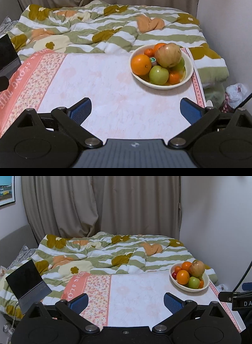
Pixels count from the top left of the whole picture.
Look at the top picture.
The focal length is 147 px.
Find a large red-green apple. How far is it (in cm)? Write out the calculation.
Pixel: (169, 58)
Edge pixels: (164, 45), (173, 66)
Size in the image = √((173 − 164)² + (66 − 45)²) = 23 px
True size ≈ 6.2 cm
Depth = focal length × true size ÷ size in the image = 147 × 6.2 ÷ 23 = 39.6 cm
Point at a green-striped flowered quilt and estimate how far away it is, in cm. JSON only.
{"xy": [101, 30], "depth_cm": 101.3}
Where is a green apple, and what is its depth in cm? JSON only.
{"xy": [158, 75], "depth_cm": 38.5}
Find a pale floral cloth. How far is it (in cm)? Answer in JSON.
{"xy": [101, 85], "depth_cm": 42.1}
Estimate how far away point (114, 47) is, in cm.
80.7
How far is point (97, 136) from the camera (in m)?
0.306
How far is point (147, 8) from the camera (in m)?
1.336
